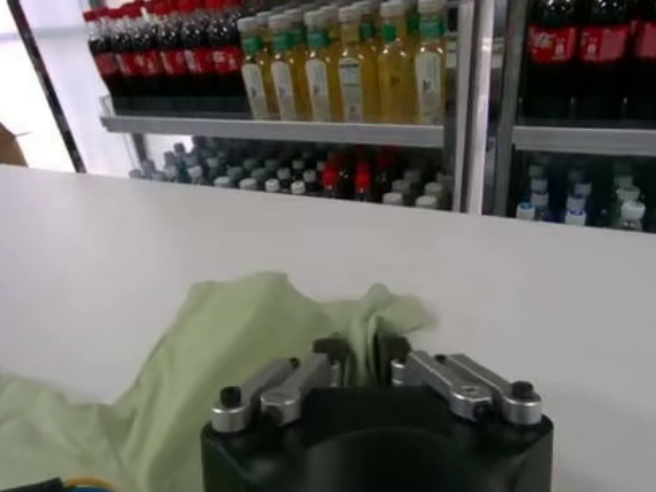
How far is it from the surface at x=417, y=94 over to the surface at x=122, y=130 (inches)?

Just about 30.3 inches.

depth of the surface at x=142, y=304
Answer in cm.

The depth is 28.6 centimetres.

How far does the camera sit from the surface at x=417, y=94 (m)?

About 0.753 metres from the camera.

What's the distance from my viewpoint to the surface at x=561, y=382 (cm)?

I'd say 19.0 centimetres.

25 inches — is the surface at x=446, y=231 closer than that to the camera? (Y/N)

Y

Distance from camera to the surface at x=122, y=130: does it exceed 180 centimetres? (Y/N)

N

